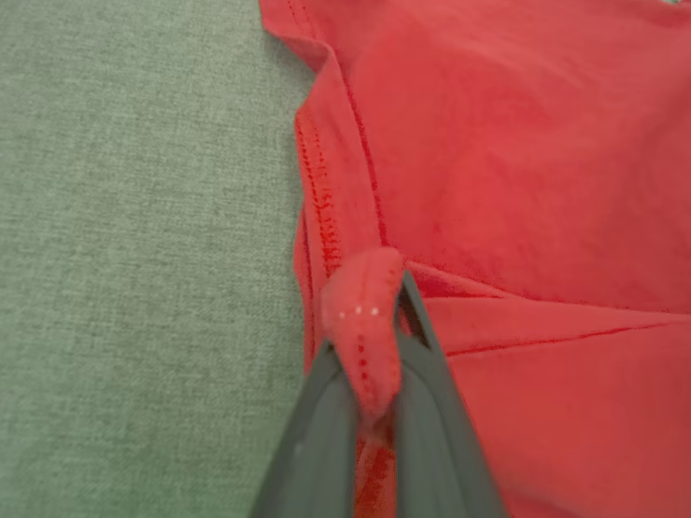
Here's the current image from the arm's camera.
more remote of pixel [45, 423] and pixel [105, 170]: Pixel [105, 170]
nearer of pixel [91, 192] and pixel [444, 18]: Pixel [91, 192]
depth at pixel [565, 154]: 15 cm
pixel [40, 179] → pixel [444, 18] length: 14 cm
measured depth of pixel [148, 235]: 12 cm
